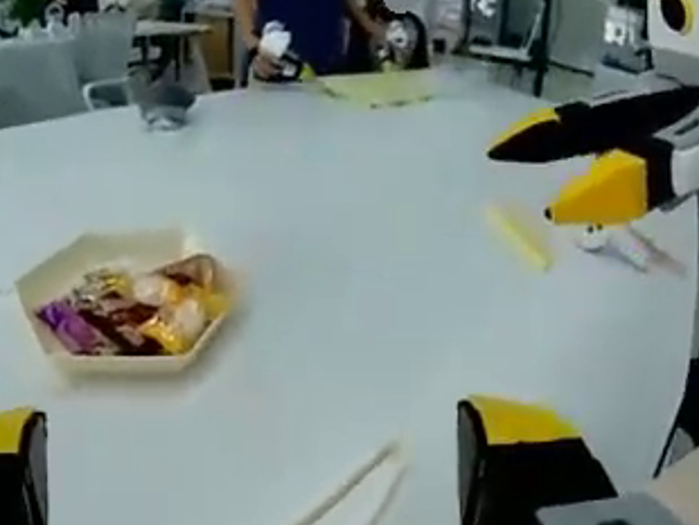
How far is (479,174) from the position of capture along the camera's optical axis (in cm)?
85.8

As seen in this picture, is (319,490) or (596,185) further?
(319,490)

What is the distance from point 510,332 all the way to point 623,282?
0.238m

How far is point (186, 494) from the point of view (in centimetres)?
27.7

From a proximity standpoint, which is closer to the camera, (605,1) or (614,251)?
(614,251)

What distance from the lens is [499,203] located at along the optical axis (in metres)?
0.752

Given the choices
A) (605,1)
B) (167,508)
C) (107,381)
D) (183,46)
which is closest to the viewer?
(167,508)

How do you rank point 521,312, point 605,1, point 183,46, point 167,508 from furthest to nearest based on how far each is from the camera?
point 605,1 → point 183,46 → point 521,312 → point 167,508

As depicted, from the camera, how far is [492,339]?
1.520ft

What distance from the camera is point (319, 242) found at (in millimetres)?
582

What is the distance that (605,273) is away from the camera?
1.958 ft

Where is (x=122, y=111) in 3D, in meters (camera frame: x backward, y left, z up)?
(-0.956, 0.510, 0.339)

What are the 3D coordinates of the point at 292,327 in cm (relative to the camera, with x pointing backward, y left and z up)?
(-43.9, 5.2, -6.1)

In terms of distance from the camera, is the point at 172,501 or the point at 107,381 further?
the point at 107,381

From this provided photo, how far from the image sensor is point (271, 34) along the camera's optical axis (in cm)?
121.3

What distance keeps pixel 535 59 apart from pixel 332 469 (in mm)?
2162

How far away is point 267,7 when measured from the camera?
135.0 cm

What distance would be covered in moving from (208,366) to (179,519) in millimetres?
145

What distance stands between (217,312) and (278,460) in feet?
0.467

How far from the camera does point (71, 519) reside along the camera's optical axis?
0.235 metres

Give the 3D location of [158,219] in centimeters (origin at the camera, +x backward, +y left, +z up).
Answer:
(-57.2, 24.1, 5.2)

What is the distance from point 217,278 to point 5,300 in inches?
8.68

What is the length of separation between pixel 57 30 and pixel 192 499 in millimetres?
3048
